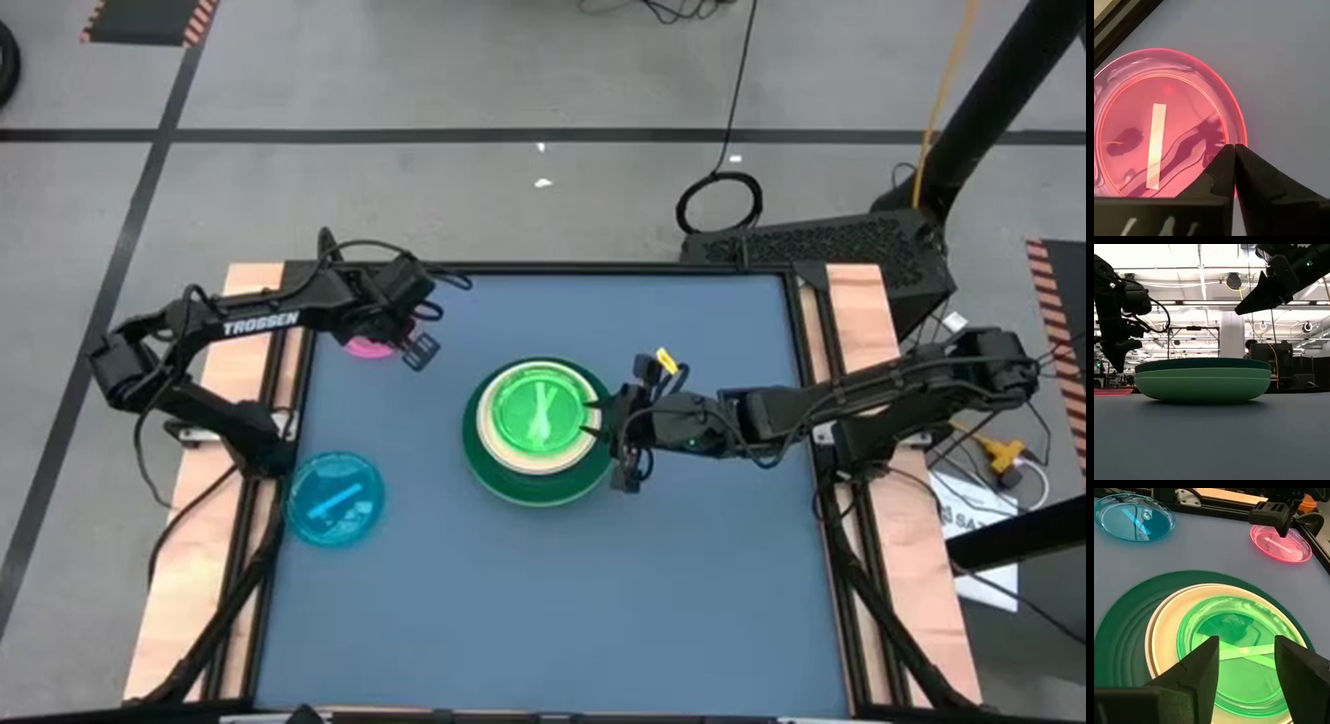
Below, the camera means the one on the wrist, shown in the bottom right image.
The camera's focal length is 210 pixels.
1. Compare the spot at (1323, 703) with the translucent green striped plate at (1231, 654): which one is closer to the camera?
spot at (1323, 703)
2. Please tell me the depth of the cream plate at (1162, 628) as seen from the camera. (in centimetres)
23.0
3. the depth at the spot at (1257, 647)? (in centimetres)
25.7
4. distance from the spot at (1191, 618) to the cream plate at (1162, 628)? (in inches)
1.5
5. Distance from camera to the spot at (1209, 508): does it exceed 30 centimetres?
Yes.
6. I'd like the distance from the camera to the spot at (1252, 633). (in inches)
10.6
